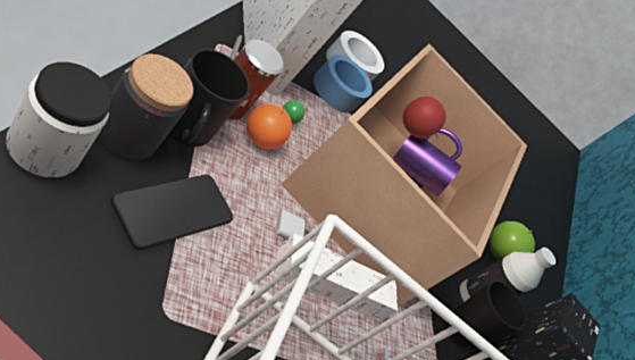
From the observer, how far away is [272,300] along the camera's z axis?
2.165ft

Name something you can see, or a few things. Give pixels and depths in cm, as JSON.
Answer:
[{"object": "mug", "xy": [428, 161], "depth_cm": 109.6}, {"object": "box", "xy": [545, 344], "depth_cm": 92.7}]

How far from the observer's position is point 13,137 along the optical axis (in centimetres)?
69.0

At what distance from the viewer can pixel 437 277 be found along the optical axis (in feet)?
2.982

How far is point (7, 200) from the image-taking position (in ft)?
2.222

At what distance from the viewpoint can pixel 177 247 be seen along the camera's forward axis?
0.780m

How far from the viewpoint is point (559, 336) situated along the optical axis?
2.988 ft

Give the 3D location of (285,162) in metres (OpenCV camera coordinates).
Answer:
(-0.051, -0.027, 0.994)

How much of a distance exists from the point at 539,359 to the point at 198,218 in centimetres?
54.3

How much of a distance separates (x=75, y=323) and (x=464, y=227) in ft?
1.977

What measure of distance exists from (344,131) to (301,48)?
202 mm

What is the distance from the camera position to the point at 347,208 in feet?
3.032

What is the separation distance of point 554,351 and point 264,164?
1.661 ft

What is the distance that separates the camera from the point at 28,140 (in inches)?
26.52

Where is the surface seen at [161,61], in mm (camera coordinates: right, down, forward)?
(-195, -148, 768)
